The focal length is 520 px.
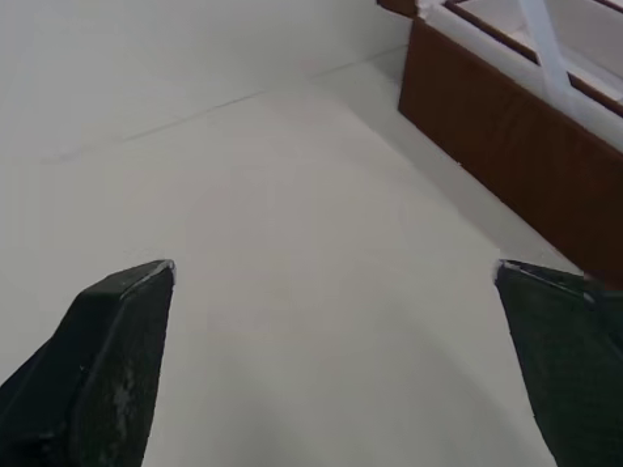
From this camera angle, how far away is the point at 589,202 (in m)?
0.189

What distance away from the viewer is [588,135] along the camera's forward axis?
7.13 inches

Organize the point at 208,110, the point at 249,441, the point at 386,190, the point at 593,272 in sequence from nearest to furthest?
the point at 249,441 → the point at 593,272 → the point at 386,190 → the point at 208,110

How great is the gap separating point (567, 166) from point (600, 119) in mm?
21

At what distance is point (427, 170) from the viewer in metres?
0.244

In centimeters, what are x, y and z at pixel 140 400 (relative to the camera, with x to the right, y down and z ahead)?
(-2.6, 2.6, 7.8)

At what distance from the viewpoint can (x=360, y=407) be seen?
0.162 meters

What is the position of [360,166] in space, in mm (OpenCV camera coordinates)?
(23, -32, 246)

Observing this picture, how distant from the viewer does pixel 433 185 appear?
238mm

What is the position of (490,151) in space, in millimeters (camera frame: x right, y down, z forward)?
(77, -36, 225)

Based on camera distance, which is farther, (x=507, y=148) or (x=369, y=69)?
(x=369, y=69)

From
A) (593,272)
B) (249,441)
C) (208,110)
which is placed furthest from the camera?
(208,110)

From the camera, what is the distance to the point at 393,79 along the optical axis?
0.295 m

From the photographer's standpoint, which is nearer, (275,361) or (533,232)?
(275,361)

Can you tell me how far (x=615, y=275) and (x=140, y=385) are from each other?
0.178 metres

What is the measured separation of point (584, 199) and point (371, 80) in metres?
0.144

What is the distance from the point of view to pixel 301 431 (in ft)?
0.509

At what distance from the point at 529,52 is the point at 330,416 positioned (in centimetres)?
15.3

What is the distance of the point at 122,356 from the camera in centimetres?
7.0

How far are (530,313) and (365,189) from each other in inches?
5.91

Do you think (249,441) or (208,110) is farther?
(208,110)

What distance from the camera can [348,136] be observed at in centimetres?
26.1

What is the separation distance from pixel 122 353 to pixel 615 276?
183 millimetres
